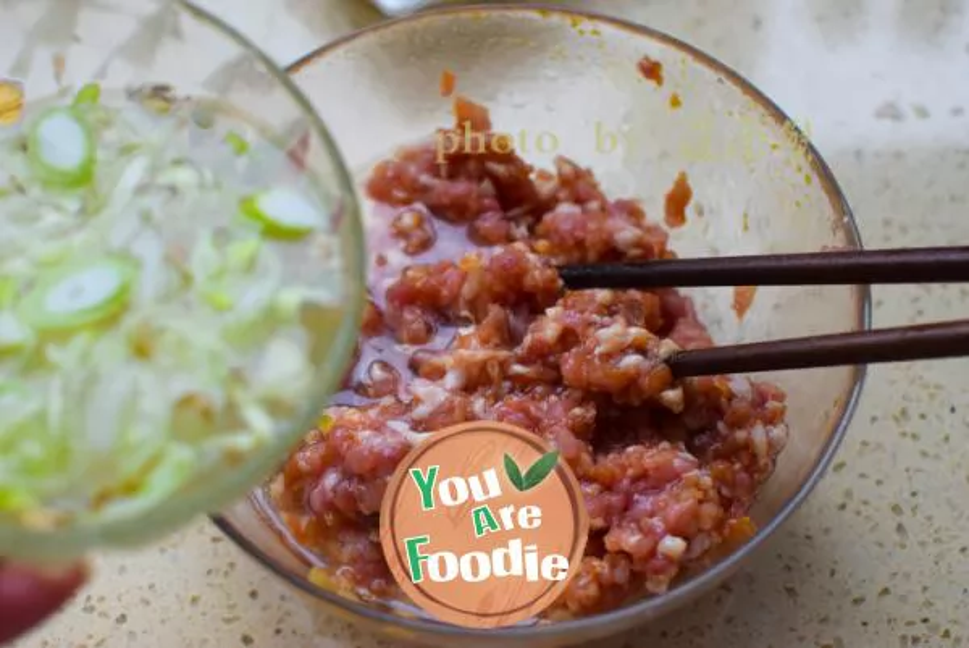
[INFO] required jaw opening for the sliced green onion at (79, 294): 1 cm
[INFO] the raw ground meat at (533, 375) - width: 10 cm
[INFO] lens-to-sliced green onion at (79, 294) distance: 30 cm
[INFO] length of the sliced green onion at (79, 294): 2 cm
